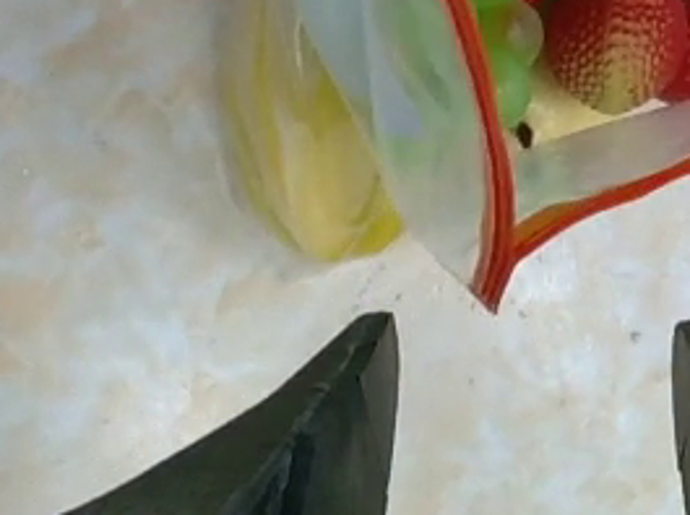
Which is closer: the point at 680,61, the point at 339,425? Weighing the point at 680,61 against the point at 339,425 for camera distance, the nearer is the point at 339,425.
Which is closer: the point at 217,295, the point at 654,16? Weighing the point at 217,295 against the point at 654,16 for camera distance, the nearer is the point at 654,16.
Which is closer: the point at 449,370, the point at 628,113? Weighing the point at 449,370 against the point at 628,113 for camera distance, the nearer is the point at 628,113.
